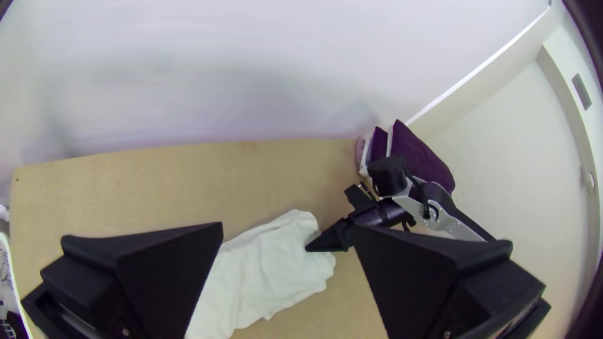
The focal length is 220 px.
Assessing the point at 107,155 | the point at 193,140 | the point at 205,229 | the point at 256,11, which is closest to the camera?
the point at 205,229

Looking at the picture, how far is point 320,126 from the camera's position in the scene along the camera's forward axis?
717 millimetres

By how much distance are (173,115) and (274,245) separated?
0.35m

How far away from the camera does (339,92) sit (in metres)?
0.57

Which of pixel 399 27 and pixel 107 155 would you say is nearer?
pixel 107 155

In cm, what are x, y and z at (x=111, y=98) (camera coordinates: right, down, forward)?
(-33.4, -14.4, 29.5)

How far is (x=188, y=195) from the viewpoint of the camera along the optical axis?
1.214 ft

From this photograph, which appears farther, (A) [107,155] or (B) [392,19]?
(B) [392,19]

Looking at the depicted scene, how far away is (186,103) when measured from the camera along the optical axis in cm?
41.1

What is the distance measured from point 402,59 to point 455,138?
1.44m

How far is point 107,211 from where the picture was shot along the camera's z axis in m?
0.28

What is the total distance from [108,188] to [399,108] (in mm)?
989

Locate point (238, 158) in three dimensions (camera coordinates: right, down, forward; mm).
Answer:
(-103, -32, 456)

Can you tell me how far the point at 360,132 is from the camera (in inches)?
34.72

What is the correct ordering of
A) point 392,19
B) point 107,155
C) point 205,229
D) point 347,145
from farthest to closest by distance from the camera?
point 347,145 > point 392,19 > point 107,155 > point 205,229

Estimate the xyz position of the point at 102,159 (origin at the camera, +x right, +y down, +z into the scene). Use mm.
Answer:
(-352, -27, 304)

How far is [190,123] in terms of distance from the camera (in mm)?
473

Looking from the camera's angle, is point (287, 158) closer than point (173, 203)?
No

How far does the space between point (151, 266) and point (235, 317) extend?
340mm

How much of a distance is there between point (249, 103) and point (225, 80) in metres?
0.10

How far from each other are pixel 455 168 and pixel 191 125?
1901 millimetres

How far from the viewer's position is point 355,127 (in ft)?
2.71

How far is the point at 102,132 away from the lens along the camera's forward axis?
34.7 cm
